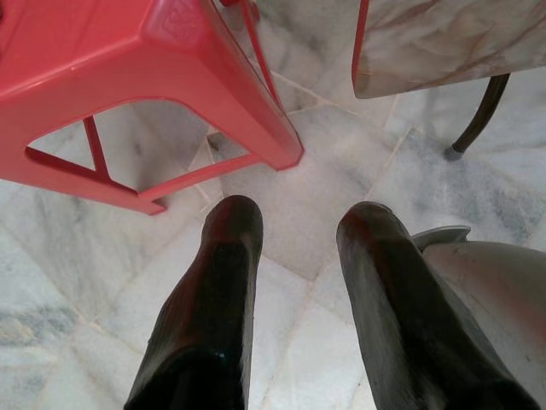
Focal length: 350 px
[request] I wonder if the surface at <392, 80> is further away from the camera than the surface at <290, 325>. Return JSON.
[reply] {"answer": false}
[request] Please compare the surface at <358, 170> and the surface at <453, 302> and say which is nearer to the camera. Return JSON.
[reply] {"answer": "surface at <453, 302>"}
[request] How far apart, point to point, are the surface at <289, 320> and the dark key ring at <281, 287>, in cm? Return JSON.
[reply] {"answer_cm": null}
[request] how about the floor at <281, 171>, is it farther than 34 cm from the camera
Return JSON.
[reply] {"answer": true}
